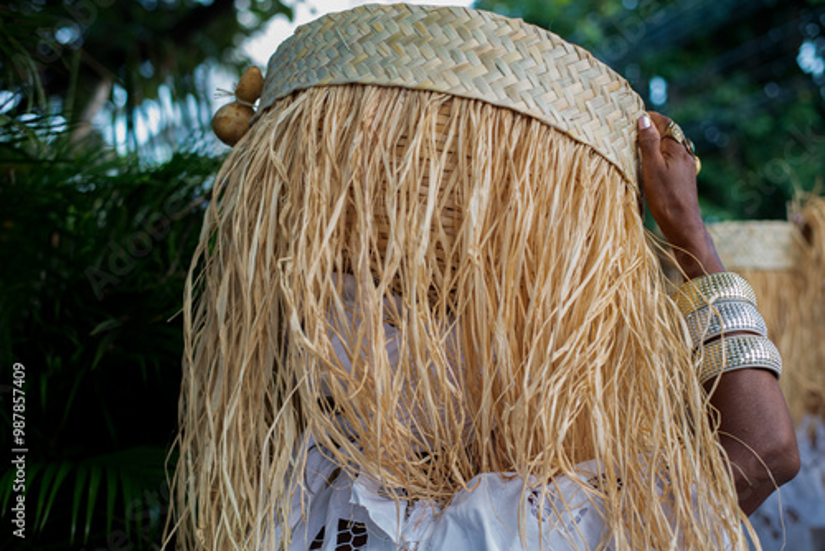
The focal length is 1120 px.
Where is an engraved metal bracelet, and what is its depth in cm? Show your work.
Pixel: (738, 355)
Edges: (695, 355), (777, 352)
Apparent span = sqrt((777 - 695)**2 + (355 - 352)**2) = 82 px
True span ~ 7.3 cm
Distance = focal length * true span / apparent span = 1120 * 7.3 / 82 = 99.7 cm
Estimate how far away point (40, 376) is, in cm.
132.3
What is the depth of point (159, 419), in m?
1.411
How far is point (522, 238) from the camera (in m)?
0.966
